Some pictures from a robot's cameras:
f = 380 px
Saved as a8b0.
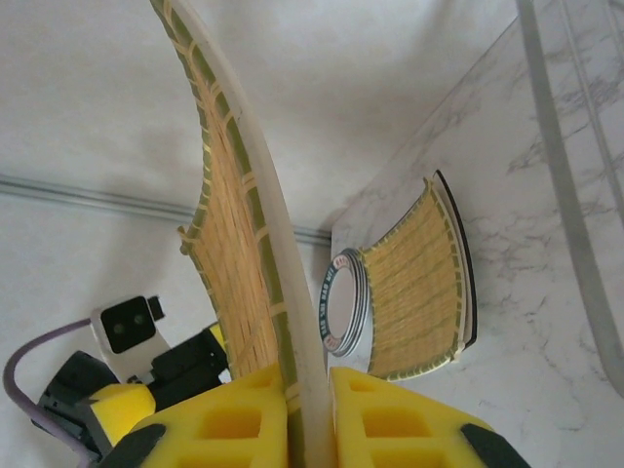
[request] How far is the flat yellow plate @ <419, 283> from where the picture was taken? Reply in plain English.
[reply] Roughly 48.8 cm.
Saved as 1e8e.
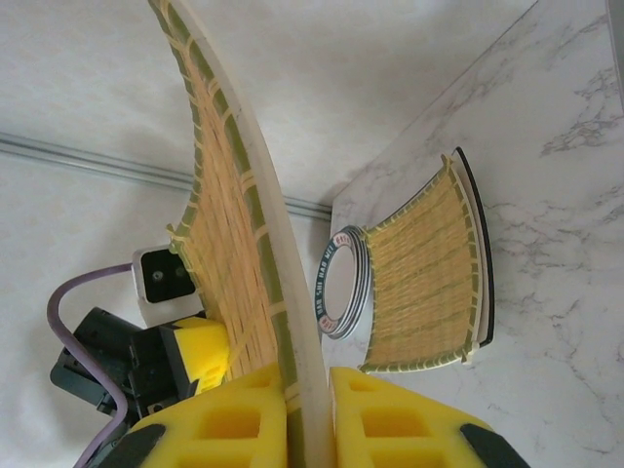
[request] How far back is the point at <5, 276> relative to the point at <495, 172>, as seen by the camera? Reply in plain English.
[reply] 29.9 cm behind.
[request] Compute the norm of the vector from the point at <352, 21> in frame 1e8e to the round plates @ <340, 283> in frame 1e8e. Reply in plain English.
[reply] 40.8 cm or so.
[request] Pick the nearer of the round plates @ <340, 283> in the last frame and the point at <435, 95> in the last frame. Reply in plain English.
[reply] Closer: the point at <435, 95> in the last frame
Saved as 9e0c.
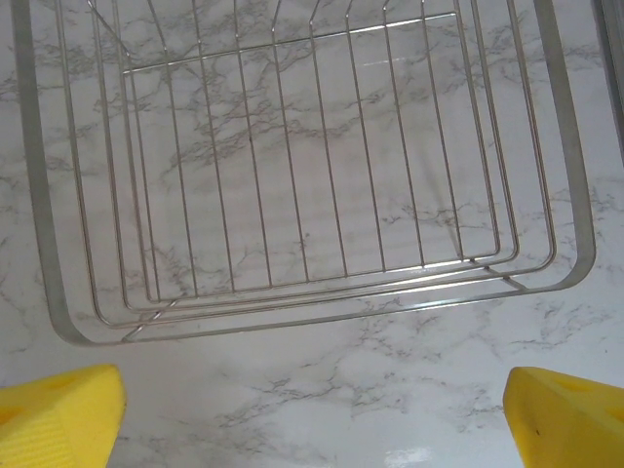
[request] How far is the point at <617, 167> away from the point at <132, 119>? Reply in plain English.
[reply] It comes to 41.8 cm.
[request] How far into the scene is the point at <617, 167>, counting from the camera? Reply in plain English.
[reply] 31.5 cm, roughly.
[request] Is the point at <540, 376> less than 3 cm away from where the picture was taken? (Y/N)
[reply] N
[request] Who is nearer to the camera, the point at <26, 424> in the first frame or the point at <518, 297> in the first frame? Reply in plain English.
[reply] Closer: the point at <518, 297> in the first frame
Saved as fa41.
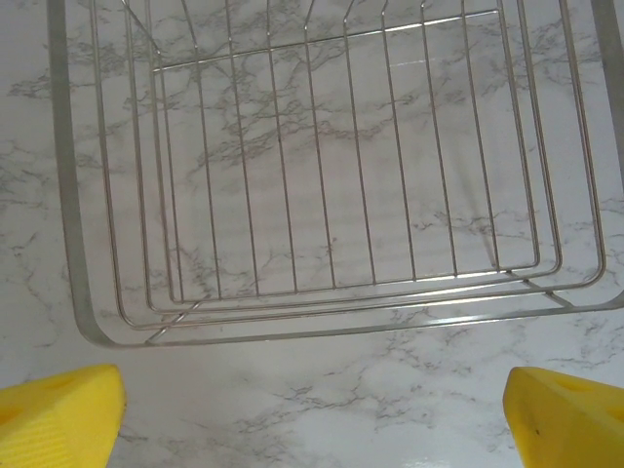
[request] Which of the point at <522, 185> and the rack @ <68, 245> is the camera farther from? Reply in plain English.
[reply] The point at <522, 185> is farther.
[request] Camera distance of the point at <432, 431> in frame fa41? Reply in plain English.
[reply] Roughly 30.1 cm from the viewpoint.
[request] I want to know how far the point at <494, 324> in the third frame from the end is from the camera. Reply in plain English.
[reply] Around 36.1 cm.
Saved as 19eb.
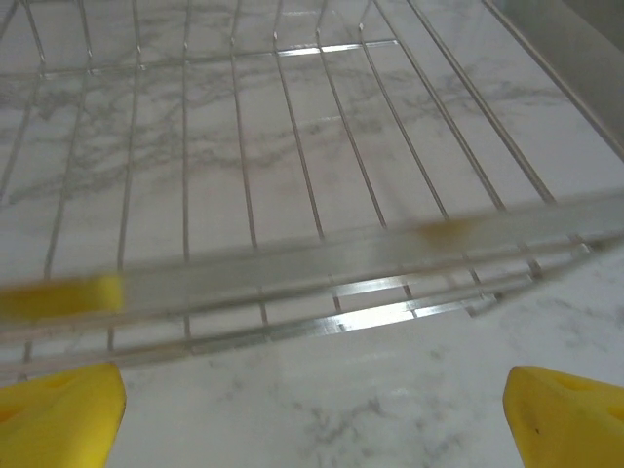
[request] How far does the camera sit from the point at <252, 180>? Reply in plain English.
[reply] The point at <252, 180> sits about 22.9 cm away.
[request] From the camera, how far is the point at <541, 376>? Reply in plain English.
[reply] It's roughly 8.2 cm from the lens.
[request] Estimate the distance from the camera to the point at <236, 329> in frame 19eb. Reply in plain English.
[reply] The point at <236, 329> in frame 19eb sits about 17.6 cm away.
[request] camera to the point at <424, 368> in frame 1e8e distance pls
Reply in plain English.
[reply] I'd say 40.9 cm.
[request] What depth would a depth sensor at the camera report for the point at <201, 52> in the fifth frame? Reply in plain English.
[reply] It's 30.8 cm away.
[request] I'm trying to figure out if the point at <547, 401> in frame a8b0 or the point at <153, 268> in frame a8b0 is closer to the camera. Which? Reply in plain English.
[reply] The point at <547, 401> in frame a8b0 is nearer.
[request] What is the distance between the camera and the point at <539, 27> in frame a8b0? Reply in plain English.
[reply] Close to 38.2 cm.
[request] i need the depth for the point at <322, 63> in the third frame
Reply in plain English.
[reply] It's about 33.3 cm away.
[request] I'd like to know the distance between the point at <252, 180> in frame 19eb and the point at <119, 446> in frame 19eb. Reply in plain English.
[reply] 14.6 cm or so.
